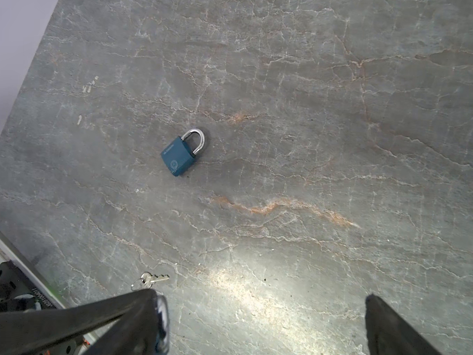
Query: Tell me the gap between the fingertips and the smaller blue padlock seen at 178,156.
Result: 244 mm
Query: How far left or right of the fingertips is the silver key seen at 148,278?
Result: left by 147 mm
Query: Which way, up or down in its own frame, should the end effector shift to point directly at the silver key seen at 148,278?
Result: down
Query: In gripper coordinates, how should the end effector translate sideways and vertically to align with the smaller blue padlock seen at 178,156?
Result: left by 102 mm / down by 28 mm
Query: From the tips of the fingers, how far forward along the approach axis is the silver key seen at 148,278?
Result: 163 mm
